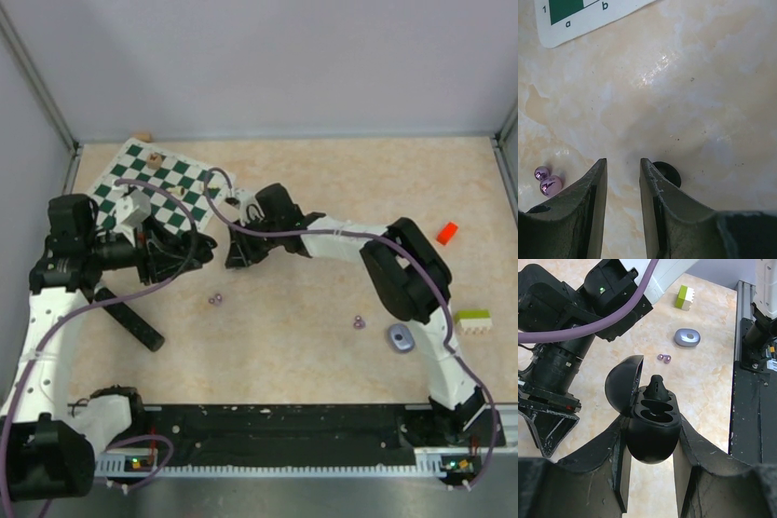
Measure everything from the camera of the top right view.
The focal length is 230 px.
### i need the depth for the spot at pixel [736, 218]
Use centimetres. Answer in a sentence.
I'd say 3.4cm.

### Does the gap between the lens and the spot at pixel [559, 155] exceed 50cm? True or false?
false

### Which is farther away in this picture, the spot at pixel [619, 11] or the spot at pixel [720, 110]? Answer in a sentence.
My answer is the spot at pixel [619, 11].

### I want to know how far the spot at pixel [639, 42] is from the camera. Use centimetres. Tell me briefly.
Maybe 16.5cm.

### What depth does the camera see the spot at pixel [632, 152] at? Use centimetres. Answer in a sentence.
I'd say 16.7cm.

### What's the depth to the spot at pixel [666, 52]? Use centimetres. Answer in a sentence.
It's about 15.7cm away.

